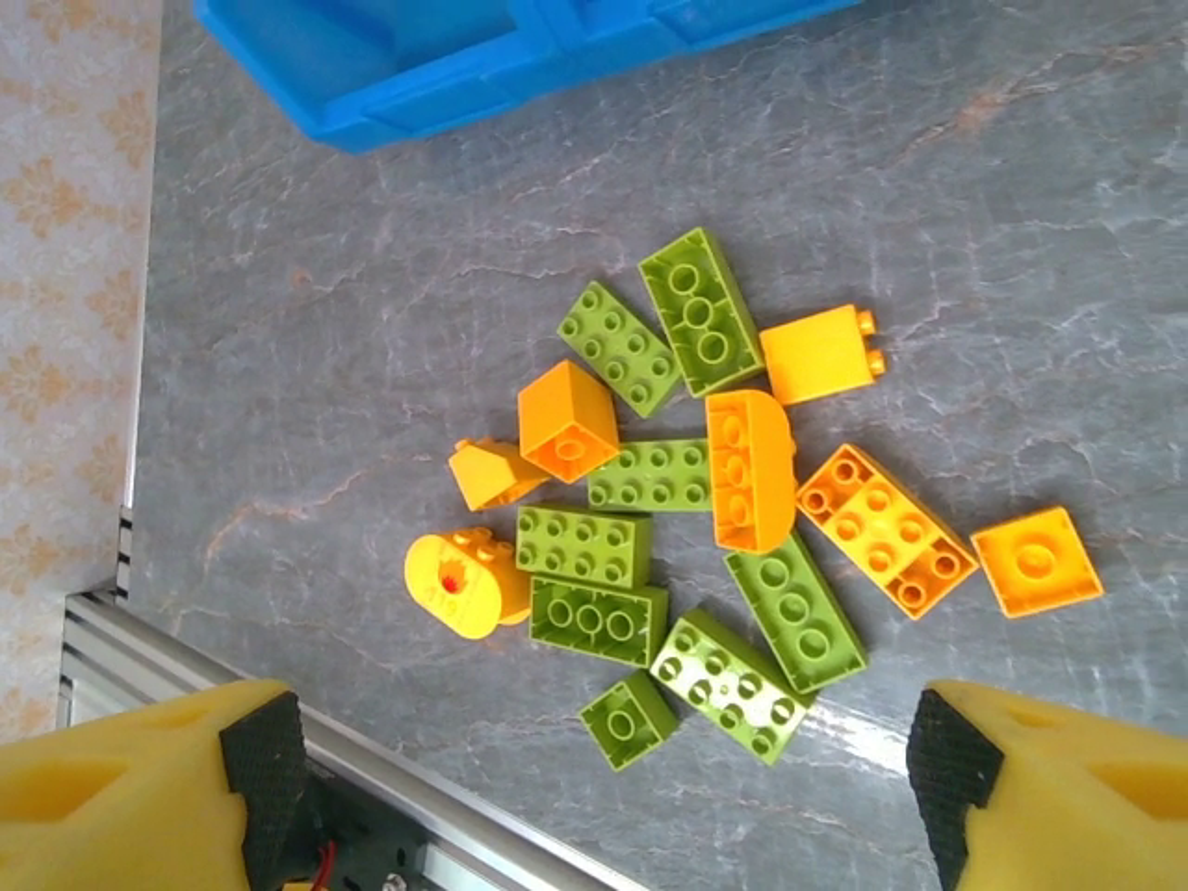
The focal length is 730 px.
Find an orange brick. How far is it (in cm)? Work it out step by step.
Position in the image: (1033, 555)
Opposite edges: (1022, 518), (1052, 608)
Apparent span = sqrt((1052 - 1022)^2 + (608 - 518)^2) = 95 px
True span ≈ 3.2 cm
Depth = focal length * true span / apparent span = 730 * 3.2 / 95 = 24.6 cm
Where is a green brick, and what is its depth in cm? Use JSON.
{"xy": [819, 650], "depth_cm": 29.6}
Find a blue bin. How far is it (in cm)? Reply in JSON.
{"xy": [427, 75], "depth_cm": 32.0}
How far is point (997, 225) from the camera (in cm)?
26.6
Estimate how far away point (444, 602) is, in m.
0.36
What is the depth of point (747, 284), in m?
0.31
